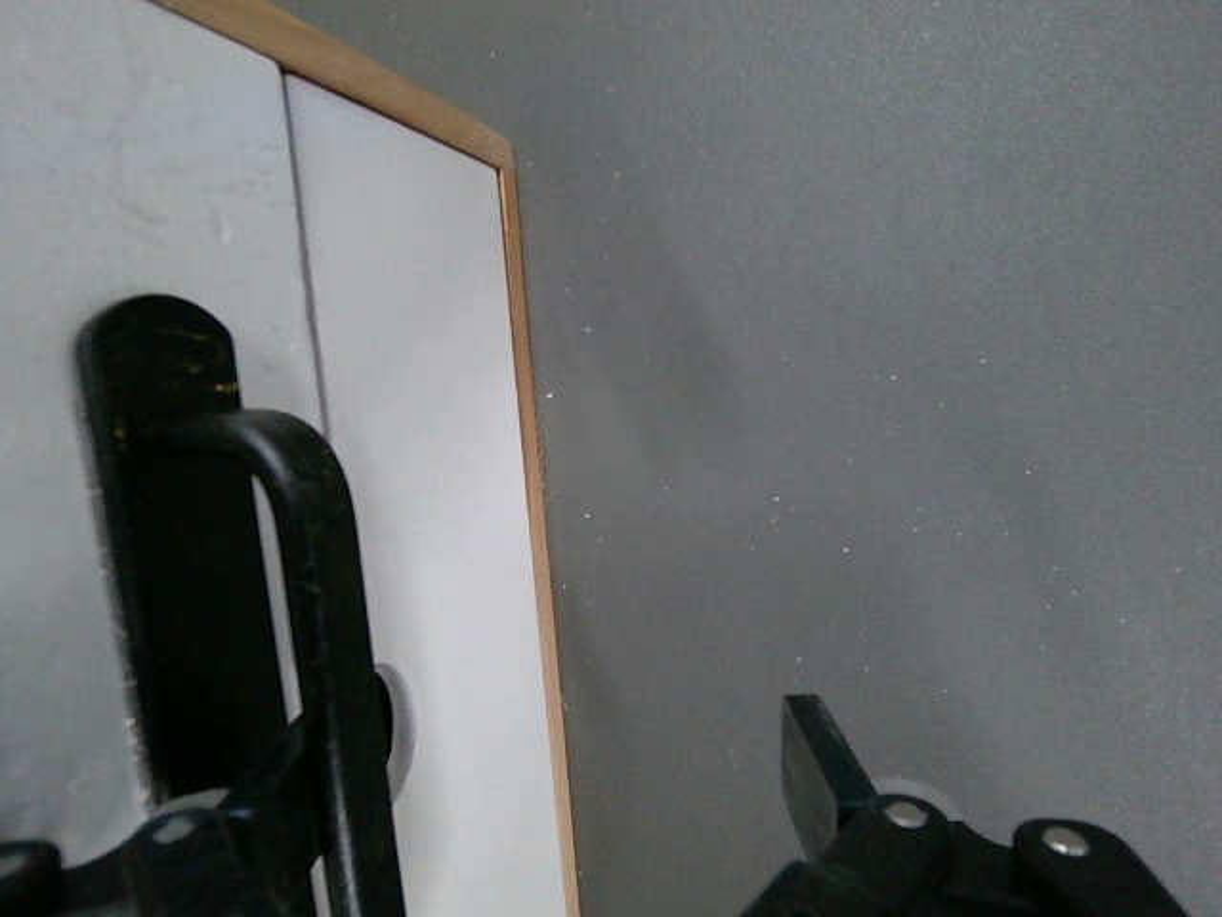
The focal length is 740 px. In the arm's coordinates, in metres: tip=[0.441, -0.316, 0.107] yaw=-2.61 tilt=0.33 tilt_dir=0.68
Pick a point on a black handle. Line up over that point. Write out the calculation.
Black handle: at (308, 633)
Spot straight below the gripper: (692, 590)
Offset right in the image ~ -0.029 m
Offset up in the image ~ 0.040 m, ignoring height (the point only appears below the landing spot because of the viewpoint)
Image right, in the arm's axes = (cos(yaw), sin(yaw)) = (cos(-2.61), sin(-2.61)) = (-0.862, -0.507)
Image up, in the arm's axes = (-sin(yaw), cos(yaw)) = (0.507, -0.862)
Move = offset right * image right + offset up * image up = -0.029 * (-0.862, -0.507) + 0.040 * (0.507, -0.862) = (0.045, -0.020) m
Goal = tip + move = (0.441, -0.316) + (0.045, -0.020) = (0.486, -0.336) m
Length of the move = sqrt(0.045**2 + (-0.020)**2) = 0.049 m
Lined up before moving (within 0.02 m)? 0.049 >= 0.02, so no
